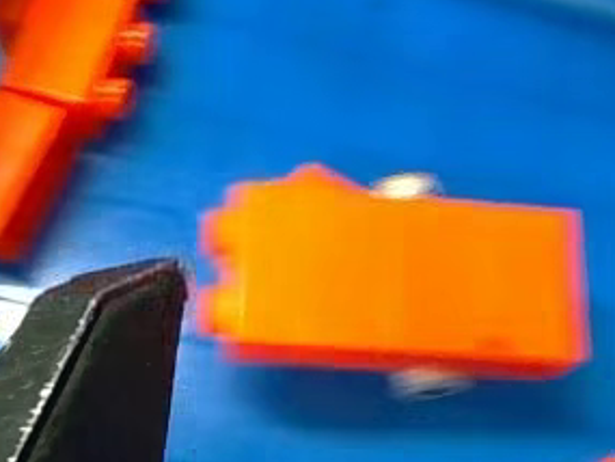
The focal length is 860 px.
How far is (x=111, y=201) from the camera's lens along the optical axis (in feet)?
0.603

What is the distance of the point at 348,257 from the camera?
6.00 inches

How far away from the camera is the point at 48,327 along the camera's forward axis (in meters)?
0.074

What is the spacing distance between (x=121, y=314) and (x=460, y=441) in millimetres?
103

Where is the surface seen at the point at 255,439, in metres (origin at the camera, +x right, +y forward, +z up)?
(-0.010, 0.163, -0.040)

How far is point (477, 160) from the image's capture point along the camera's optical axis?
19.8 cm

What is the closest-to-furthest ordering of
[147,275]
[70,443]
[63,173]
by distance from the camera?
[70,443] < [147,275] < [63,173]

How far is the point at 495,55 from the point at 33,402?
6.65 inches

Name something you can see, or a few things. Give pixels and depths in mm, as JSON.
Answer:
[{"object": "long orange block", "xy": [398, 277], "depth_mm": 152}]

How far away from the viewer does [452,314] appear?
14.9cm

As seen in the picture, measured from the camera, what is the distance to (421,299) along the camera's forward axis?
15.0 cm

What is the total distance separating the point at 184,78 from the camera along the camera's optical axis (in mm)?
200

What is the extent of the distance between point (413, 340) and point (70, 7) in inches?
4.13

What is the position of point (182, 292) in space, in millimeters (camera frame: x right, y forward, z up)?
(-15, 102, -7)

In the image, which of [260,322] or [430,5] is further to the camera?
[430,5]

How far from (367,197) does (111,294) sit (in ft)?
0.275

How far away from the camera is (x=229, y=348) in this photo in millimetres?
145

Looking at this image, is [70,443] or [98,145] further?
[98,145]
